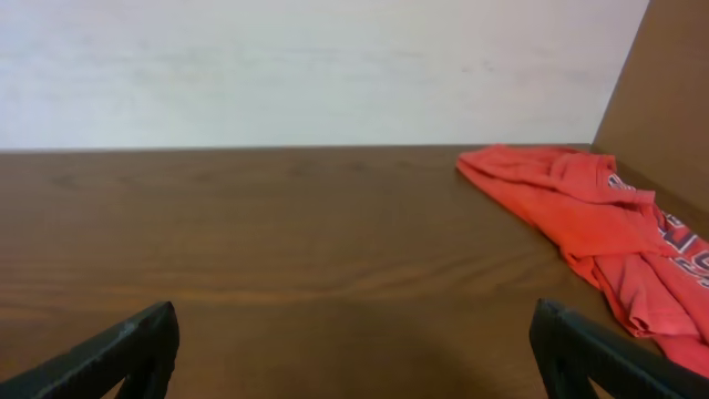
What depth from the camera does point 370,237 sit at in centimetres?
40.6

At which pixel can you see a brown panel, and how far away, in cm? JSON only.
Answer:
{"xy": [665, 77], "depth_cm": 54.1}

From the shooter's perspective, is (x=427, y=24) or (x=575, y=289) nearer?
(x=575, y=289)

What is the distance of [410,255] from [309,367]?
16.2cm

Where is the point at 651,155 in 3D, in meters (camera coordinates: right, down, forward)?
(0.474, -0.066, 0.561)

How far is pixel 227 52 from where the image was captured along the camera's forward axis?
0.515 metres

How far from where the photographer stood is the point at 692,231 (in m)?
0.440

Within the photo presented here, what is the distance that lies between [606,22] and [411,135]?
353 millimetres

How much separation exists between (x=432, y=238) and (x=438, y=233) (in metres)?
0.013

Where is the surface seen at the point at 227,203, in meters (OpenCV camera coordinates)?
(-0.156, 0.007, 0.452)

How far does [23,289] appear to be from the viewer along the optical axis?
320mm

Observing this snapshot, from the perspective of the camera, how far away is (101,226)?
402 mm

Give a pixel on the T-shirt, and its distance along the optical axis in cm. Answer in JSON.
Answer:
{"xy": [583, 216], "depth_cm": 43.3}

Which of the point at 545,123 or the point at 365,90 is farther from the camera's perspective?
the point at 545,123

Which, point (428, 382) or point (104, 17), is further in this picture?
point (104, 17)

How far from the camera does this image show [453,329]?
0.991 feet

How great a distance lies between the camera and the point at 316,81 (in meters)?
0.551

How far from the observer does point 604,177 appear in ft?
1.664

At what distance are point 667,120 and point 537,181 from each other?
0.788 ft
